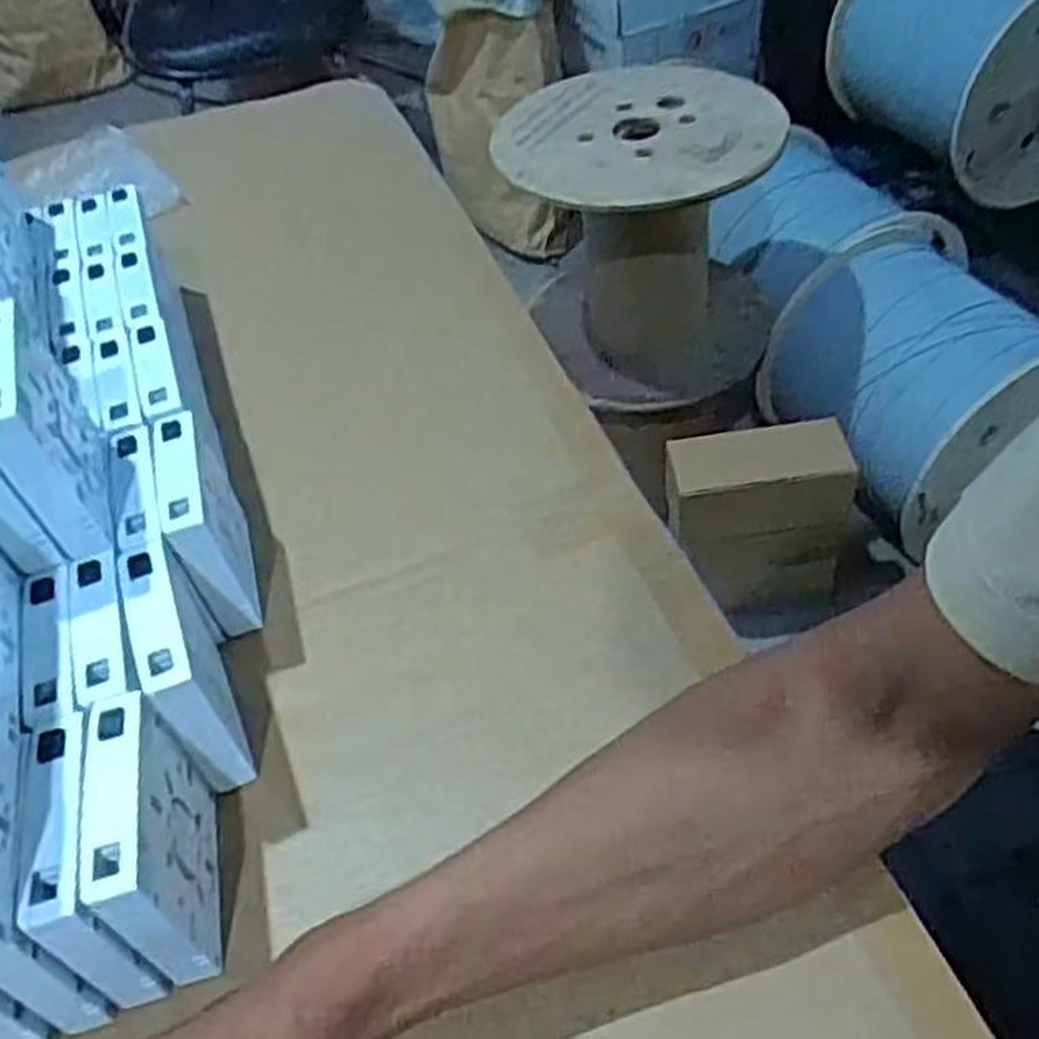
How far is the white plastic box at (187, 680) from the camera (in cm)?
45.2
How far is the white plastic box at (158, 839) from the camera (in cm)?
39.4
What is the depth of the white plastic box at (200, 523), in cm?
51.4
